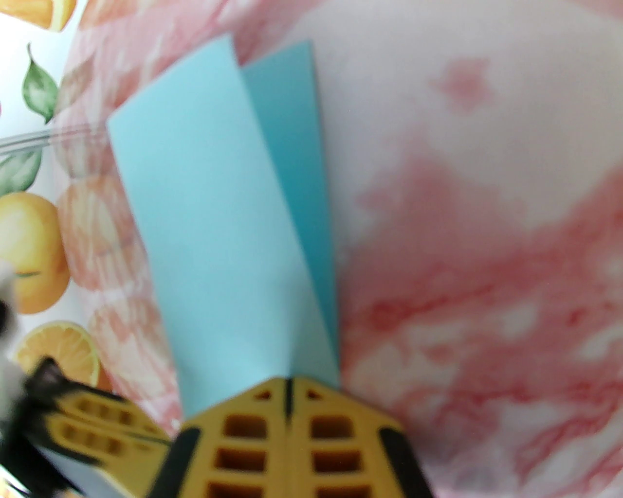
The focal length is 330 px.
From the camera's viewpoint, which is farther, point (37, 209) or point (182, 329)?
point (37, 209)

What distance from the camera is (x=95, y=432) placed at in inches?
4.15

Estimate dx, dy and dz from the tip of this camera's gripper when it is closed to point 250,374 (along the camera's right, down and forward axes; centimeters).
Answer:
(-1.7, -0.2, 1.5)

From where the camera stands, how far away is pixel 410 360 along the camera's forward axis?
0.06 metres

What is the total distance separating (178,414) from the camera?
210mm

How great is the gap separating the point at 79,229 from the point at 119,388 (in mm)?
316

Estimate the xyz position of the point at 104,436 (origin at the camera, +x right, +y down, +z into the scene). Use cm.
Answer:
(-8.7, 9.1, 10.6)

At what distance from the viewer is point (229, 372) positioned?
11.3cm

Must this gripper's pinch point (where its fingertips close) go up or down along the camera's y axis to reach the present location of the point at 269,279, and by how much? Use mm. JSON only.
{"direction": "up", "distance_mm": 38}

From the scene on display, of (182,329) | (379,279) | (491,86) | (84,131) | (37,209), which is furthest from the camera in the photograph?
(37,209)

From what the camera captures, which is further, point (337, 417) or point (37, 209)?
point (37, 209)

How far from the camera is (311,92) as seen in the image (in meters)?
0.07

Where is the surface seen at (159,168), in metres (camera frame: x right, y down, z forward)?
(-0.050, -0.026, 0.112)

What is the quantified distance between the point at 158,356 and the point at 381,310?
179 millimetres

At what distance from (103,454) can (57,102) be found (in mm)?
524

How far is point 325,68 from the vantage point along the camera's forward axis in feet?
0.20

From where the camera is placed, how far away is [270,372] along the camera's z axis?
0.10 m

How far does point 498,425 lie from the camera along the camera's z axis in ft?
0.17

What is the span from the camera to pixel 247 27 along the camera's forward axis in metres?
0.07

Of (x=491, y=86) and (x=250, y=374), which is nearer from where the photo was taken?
(x=491, y=86)

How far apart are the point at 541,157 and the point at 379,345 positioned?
0.171 ft

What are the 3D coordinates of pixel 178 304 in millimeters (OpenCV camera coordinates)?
(-48, 27, 127)

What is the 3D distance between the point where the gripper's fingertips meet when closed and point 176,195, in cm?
7.9

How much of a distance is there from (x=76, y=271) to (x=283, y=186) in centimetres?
52.3

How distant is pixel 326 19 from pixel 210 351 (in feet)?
0.38

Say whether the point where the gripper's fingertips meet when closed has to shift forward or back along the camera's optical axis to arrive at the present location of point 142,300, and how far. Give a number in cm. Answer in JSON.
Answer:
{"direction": "forward", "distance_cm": 9.3}

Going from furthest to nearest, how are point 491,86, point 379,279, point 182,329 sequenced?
1. point 182,329
2. point 379,279
3. point 491,86
